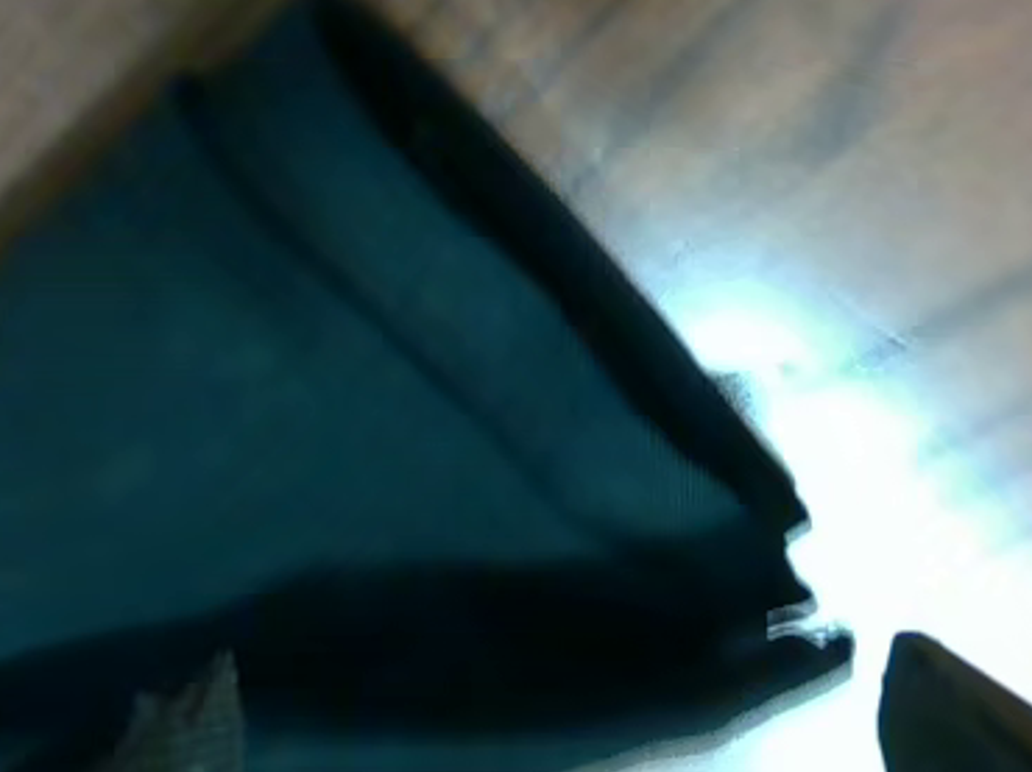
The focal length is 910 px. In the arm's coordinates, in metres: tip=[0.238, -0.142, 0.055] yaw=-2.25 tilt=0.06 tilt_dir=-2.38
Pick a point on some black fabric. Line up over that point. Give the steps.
Black fabric: pixel (310, 427)
Spot straight below the gripper: (532, 421)
Error right in the image ≈ -0.038 m
Error up in the image ≈ -0.001 m
Image right, in the arm's axes = (cos(yaw), sin(yaw)) = (cos(-2.25), sin(-2.25)) = (-0.628, -0.778)
Image up, in the arm's axes = (-sin(yaw), cos(yaw)) = (0.778, -0.628)
Move = error right * image right + error up * image up = -0.038 * (-0.628, -0.778) + (-0.001) * (0.778, -0.628) = (0.023, 0.030) m
New position = tip + move = (0.238, -0.142) + (0.023, 0.030) = (0.261, -0.112) m
Distance to move = sqrt(0.023^2 + 0.030^2) = 0.038 m
Lined up before moving (within 0.02 m)? 0.038 >= 0.02, so no
